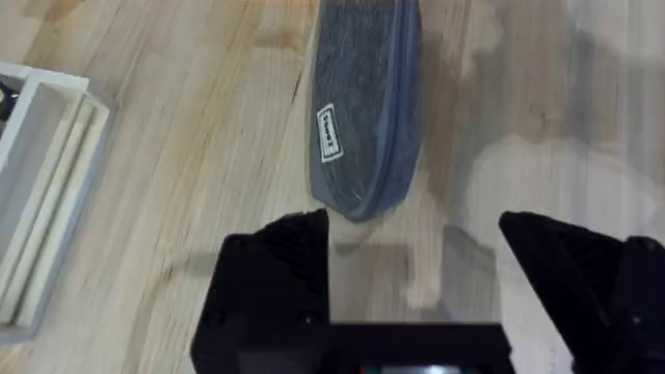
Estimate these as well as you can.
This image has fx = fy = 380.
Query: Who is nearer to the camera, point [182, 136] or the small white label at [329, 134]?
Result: small white label at [329, 134]
